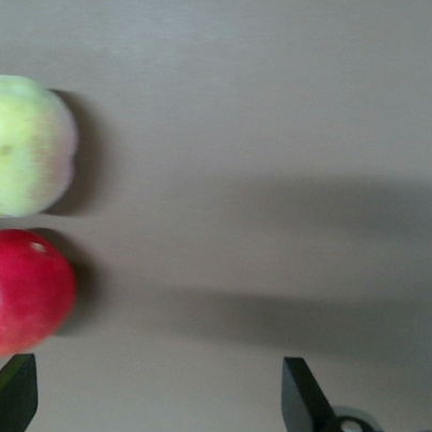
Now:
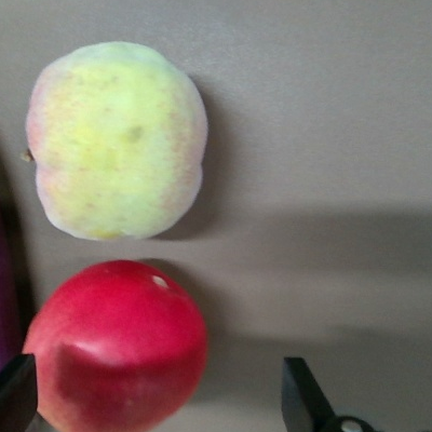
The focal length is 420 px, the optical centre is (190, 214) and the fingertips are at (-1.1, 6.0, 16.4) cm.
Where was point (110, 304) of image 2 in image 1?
out of view
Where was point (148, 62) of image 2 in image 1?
[20, 97]
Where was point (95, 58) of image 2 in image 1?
out of view
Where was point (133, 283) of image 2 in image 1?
[14, 247]
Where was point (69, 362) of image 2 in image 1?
out of view
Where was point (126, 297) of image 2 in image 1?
[8, 257]
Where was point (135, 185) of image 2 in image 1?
[7, 183]
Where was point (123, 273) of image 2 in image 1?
[8, 240]
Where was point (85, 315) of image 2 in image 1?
out of view
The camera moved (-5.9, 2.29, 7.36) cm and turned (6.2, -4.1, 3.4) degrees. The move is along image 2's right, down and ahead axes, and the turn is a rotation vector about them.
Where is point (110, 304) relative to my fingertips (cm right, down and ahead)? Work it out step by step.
Match in image 1: out of view, so can't triangulate
Estimated depth ≈ 16.3 cm
Right of the camera = (x - centre x) · depth / focal length = (110 - 190) · 16.3 / 420 = -3.1 cm
Down from the camera = (y - centre y) · depth / focal length = (304 - 214) · 16.3 / 420 = 3.5 cm
Offset = (right, down, depth) - fingertips = (-3.1, 3.5, 16.3) - (-1.1, 6.0, 16.4) = (-2.0, -2.5, -0.1) cm
Would the fingertips close on that exact spot? no
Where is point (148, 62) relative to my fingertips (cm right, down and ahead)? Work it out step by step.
Match in image 1: (20, 97)
Lens distortion: small
With the camera's turn undone = (20, 97) rotated by (-6.2, 4.1, -3.4) degrees = (52, 156)
Disparity in x = 52 - 148 = -96 px
Pixels from centre = 52 - 190 = -138 px
Depth = (focal length · move right - pixels from centre · move ahead) / disparity = (420 · (-5.9) - (-138) · 7.36) / (-96) = (-2478 - (-1015.68)) / (-96) = -1462.32 / (-96) = 15.2 cm
Right of the camera = (x - centre x) · depth / focal length = (148 - 190) · 15.2 / 420 = -1.5 cm
Down from the camera = (y - centre y) · depth / focal length = (62 - 214) · 15.2 / 420 = -5.5 cm
Offset = (right, down, depth) - fingertips = (-1.5, -5.5, 15.2) - (-1.1, 6.0, 16.4) = (-0.4, -11.5, -1.2) cm
Would the fingertips close on that exact spot? no
